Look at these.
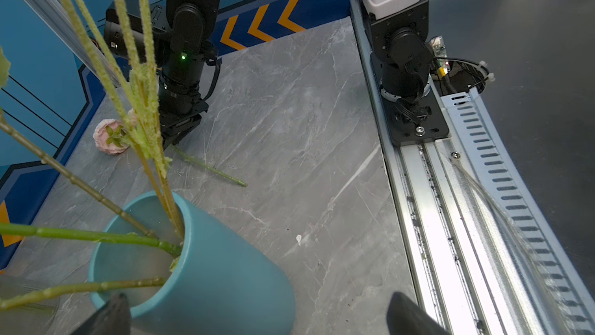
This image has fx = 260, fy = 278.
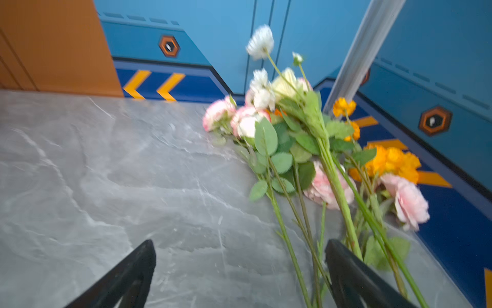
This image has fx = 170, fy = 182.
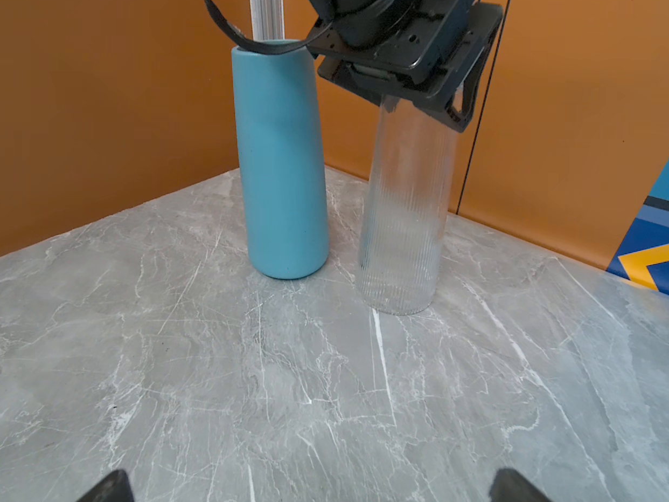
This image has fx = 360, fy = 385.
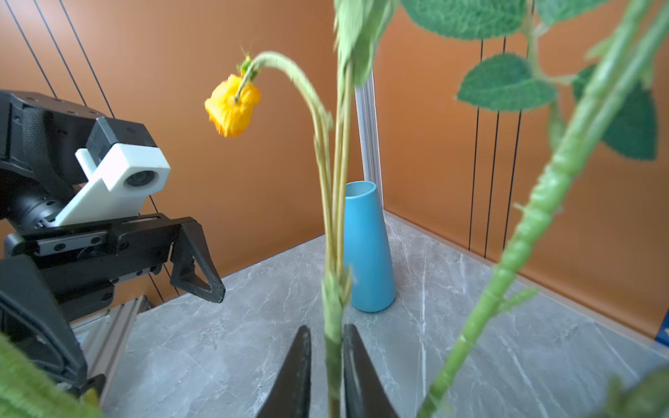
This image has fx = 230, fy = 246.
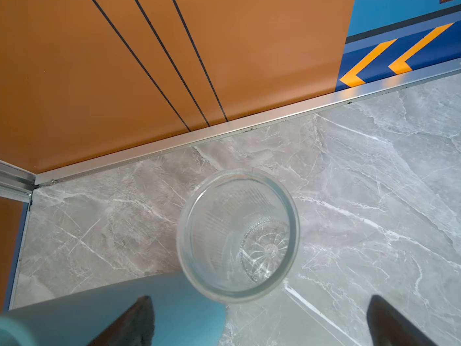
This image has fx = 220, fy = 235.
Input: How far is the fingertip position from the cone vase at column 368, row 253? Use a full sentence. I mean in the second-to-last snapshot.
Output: From the end effector fingertips to the cone vase at column 368, row 253 it is 30.6 cm.
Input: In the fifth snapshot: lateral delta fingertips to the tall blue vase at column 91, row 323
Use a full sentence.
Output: Lining my fingers up with the tall blue vase at column 91, row 323 takes a sideways move of 9.2 cm left.
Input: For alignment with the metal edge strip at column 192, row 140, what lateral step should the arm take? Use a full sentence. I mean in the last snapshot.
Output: I need to move sideways to line up with the metal edge strip at column 192, row 140, and the move is 11.7 cm left.
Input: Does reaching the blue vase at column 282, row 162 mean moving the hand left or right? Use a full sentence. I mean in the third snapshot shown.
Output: To reach the blue vase at column 282, row 162, the hand has to go left.
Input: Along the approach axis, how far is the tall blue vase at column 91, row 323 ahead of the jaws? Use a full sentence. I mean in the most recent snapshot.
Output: Projected onto the approach axis, the distance from the fingertips to the tall blue vase at column 91, row 323 comes to 1.5 cm.
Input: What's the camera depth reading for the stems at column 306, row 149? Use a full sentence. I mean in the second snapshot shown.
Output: Seen from the camera, the stems at column 306, row 149 lie at a depth of 28.2 cm.
